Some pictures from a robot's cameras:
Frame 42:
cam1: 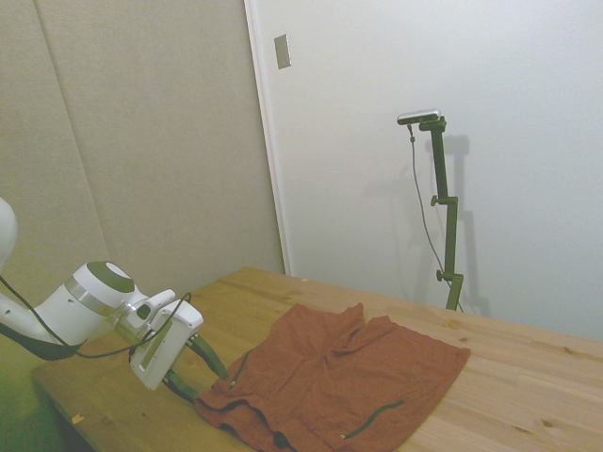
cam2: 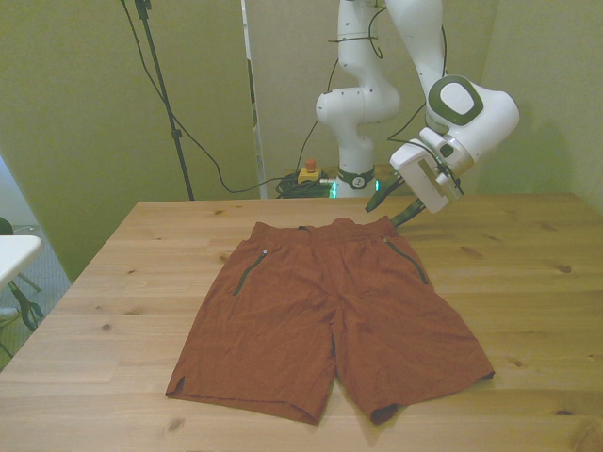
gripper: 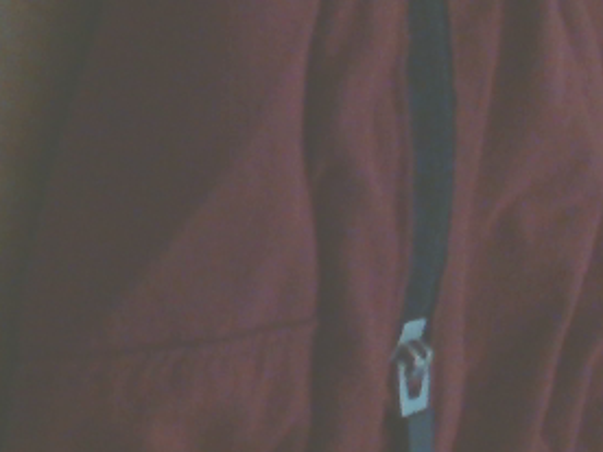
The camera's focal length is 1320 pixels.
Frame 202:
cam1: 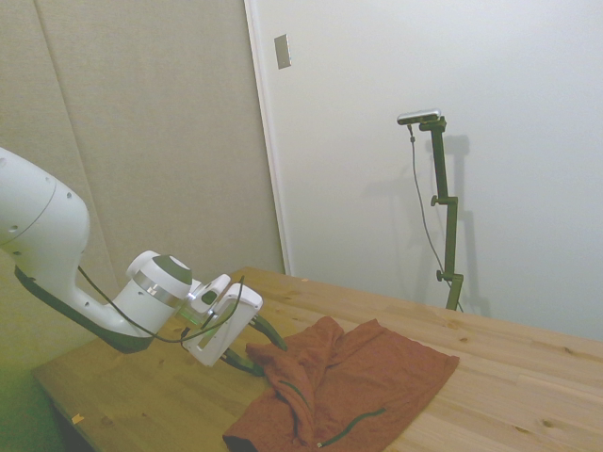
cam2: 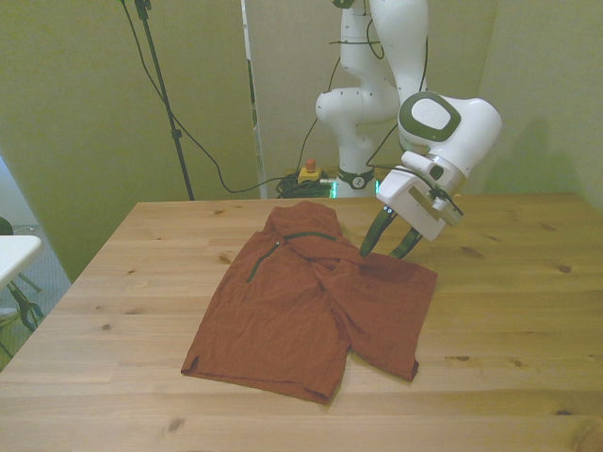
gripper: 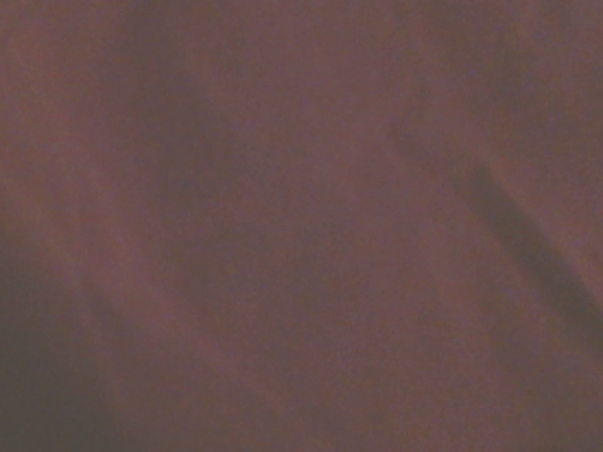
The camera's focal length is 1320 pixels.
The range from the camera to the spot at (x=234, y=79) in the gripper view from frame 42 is 131 mm.
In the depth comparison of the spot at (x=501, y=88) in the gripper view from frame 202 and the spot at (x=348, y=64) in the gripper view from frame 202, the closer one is the spot at (x=348, y=64) in the gripper view from frame 202.
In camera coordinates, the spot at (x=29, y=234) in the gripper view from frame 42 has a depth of 138 mm.
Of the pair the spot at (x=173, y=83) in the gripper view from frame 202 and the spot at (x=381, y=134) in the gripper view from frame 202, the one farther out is the spot at (x=381, y=134) in the gripper view from frame 202.
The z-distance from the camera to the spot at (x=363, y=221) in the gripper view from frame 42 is 149 mm.
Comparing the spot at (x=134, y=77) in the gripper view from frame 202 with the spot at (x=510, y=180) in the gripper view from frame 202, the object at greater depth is the spot at (x=510, y=180) in the gripper view from frame 202.
